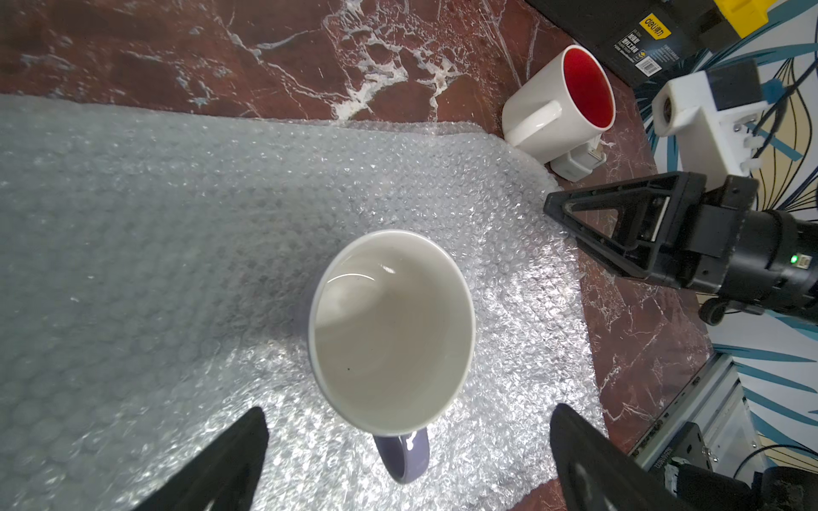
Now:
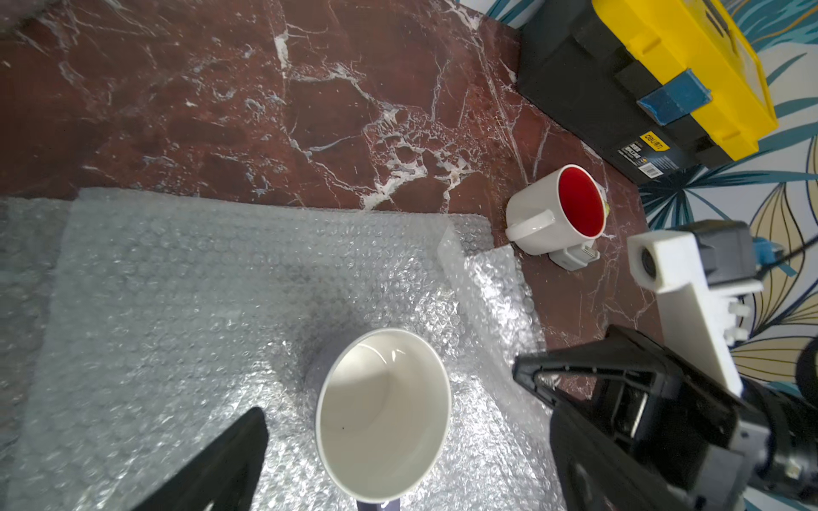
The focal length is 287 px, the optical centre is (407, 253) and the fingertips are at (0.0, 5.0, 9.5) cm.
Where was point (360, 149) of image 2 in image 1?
[323, 46]
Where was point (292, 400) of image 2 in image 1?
[283, 346]
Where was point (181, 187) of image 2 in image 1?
[87, 97]
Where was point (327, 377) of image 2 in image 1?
[313, 308]
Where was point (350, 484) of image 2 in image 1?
[369, 420]
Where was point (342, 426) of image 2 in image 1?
[346, 367]
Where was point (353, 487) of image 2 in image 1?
[372, 423]
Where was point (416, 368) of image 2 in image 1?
[420, 275]
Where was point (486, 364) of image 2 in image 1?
[507, 278]
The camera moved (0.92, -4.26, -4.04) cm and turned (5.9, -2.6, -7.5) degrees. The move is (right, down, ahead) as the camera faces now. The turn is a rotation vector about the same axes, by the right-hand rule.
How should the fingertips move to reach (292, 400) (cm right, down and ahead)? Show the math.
In image 1: (283, 346)
Lens distortion: small, but non-square pixels can throw off triangulation
Estimated depth ≈ 22.3 cm
Right of the camera ≈ -9.0 cm
Down from the camera ≈ 10.7 cm
From the fingertips = (right, down, depth) − fingertips = (-9.0, 10.7, 22.3) − (0.0, 5.0, 9.5) = (-9.0, 5.7, 12.8) cm
Would closing now pinch that exact spot? no
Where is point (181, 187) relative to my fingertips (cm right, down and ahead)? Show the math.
In image 1: (87, 97)
Lens distortion: small
Corrected for the turn = (87, 97) rotated by (-5.9, 2.6, 7.5) degrees = (149, 104)
Shift in y = 104 − 187 = -83 px
Pixels from centre = 104 − 253 = -149 px
Depth = (focal length × move down − pixels from centre × move ahead) / shift = (287 × (-4.26) − (-149) × (-4.04)) / (-83) = (-1222.62 − 601.96) / (-83) = -1824.58 / (-83) = 22.0 cm
Right of the camera ≈ -17.4 cm
Down from the camera ≈ -4.8 cm
From the fingertips = (right, down, depth) − fingertips = (-17.4, -4.8, 22.0) − (0.0, 5.0, 9.5) = (-17.4, -9.8, 12.5) cm
Would closing now pinch that exact spot? no
